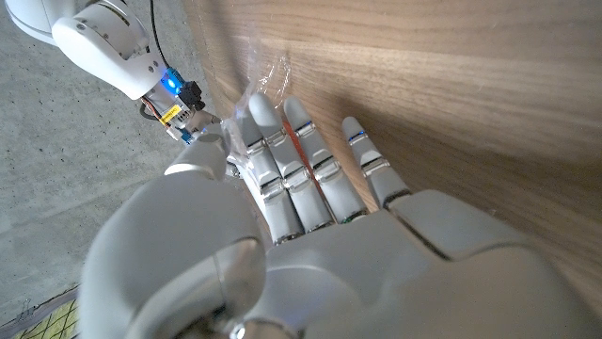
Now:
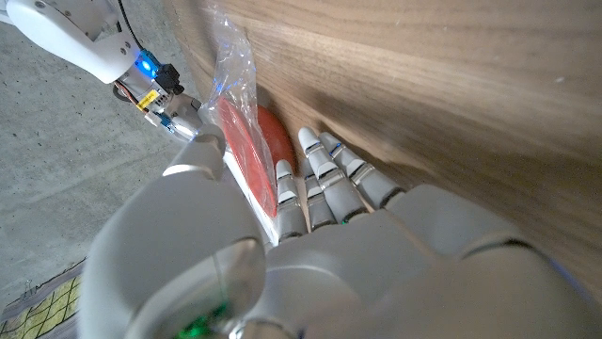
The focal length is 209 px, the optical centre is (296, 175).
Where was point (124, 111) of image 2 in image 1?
[145, 132]
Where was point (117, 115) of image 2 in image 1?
[138, 135]
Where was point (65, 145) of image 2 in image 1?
[86, 162]
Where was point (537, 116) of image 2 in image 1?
out of view
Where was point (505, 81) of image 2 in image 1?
out of view
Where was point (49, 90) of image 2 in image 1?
[79, 109]
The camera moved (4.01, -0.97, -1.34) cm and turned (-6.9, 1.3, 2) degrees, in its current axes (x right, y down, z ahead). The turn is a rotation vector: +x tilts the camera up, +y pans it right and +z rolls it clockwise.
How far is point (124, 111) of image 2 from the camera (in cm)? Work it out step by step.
In image 1: (145, 132)
Lens distortion: small
With the camera's turn undone = (145, 132) rotated by (6.9, -1.3, -2) degrees = (131, 110)
Disparity in x = 131 - 124 = 7 px, too small to triangulate
Depth by eye: about 81.9 cm
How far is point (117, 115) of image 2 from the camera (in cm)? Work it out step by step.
In image 1: (138, 135)
Lens distortion: small
With the camera's turn undone = (138, 135) rotated by (6.9, -1.3, -2) degrees = (124, 113)
Disparity in x = 124 - 117 = 7 px, too small to triangulate
Depth by eye: about 81.0 cm
